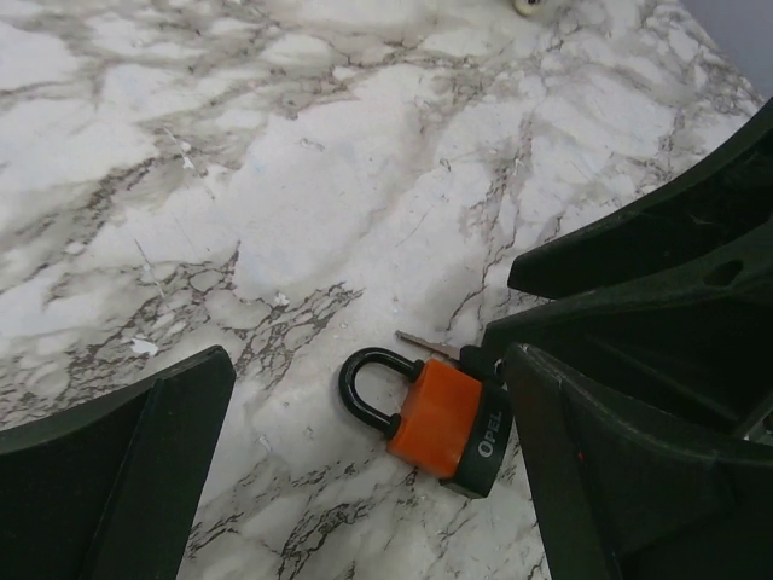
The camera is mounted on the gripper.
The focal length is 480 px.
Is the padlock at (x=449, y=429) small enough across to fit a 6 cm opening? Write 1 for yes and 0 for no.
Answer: 1
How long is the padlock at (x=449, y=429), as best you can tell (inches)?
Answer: roughly 2.8 in
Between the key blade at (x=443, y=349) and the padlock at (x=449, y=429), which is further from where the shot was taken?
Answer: the key blade
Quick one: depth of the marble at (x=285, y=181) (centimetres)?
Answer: roughly 22.6 cm
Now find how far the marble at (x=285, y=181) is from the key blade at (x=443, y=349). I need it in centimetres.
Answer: roughly 11.0 cm
